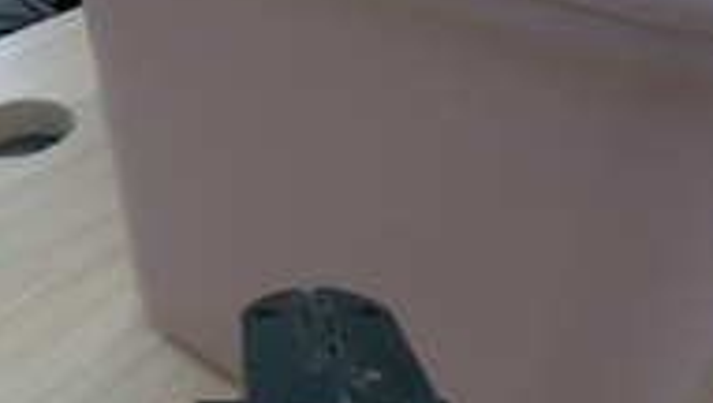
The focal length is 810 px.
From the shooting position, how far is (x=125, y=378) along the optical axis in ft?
0.72

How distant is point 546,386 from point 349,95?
68mm

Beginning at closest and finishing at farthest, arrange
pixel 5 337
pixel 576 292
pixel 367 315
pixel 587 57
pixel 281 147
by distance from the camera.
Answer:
pixel 367 315
pixel 587 57
pixel 576 292
pixel 281 147
pixel 5 337

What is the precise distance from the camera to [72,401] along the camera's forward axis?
0.694 feet

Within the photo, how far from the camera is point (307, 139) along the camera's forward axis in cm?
17.0

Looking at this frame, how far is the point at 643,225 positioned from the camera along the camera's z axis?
13.8cm

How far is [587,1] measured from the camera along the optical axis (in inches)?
4.82

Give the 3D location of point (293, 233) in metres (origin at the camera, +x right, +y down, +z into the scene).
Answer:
(-0.015, 0.007, 0.184)

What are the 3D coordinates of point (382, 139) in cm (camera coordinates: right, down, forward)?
(0.4, -1.1, 15.8)

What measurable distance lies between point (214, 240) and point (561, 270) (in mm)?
89

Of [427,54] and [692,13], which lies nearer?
[692,13]

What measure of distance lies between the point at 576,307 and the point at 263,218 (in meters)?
0.07

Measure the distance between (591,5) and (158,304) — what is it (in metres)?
0.15

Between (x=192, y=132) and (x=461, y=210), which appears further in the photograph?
(x=192, y=132)

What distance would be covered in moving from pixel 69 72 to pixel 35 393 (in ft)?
0.66

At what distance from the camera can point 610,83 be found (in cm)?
12.8

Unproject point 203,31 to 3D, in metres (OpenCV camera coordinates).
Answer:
(-0.033, -0.035, 0.172)

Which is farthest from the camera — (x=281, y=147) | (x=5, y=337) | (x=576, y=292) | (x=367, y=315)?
(x=5, y=337)

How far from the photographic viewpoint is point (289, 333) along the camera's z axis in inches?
3.82

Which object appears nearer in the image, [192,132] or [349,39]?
[349,39]

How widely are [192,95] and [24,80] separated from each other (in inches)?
8.63

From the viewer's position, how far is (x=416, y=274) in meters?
0.17

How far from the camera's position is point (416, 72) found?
14.7 centimetres
